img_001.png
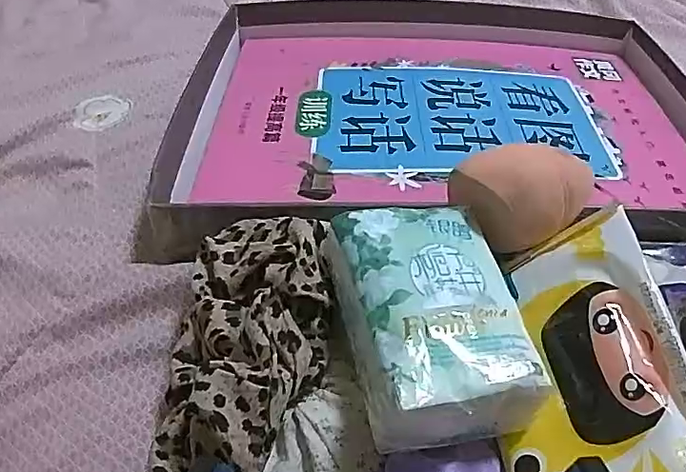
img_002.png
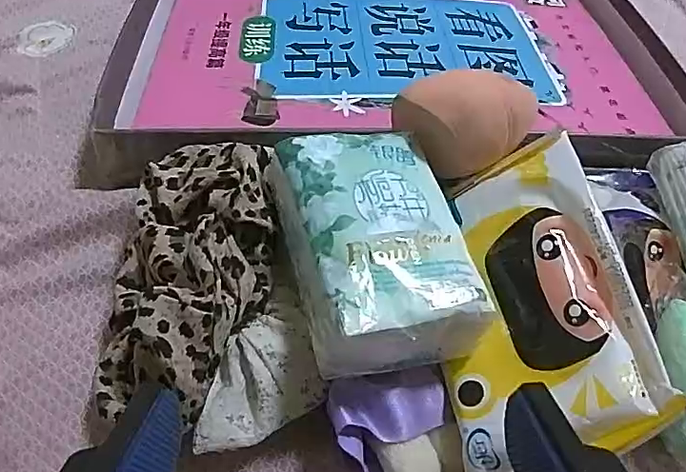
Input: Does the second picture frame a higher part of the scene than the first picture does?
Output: no
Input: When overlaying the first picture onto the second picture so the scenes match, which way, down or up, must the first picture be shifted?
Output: up
